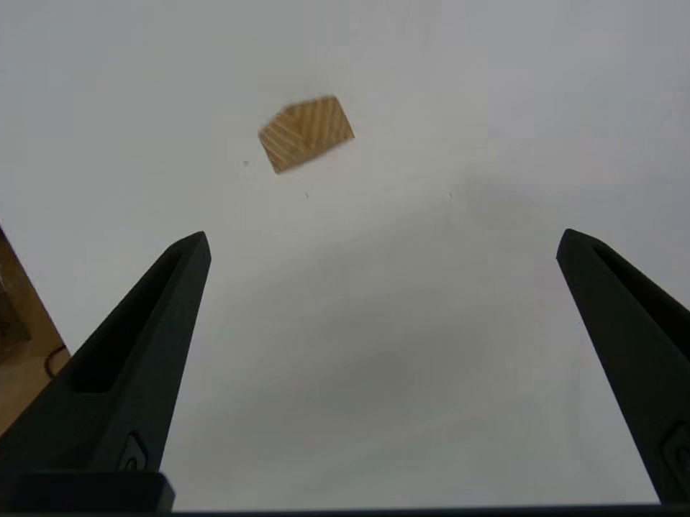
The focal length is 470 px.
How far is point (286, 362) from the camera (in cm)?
27.2
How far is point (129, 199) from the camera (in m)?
0.263
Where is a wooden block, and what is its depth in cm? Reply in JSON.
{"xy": [309, 126], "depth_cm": 23.7}
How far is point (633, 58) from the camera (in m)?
0.245
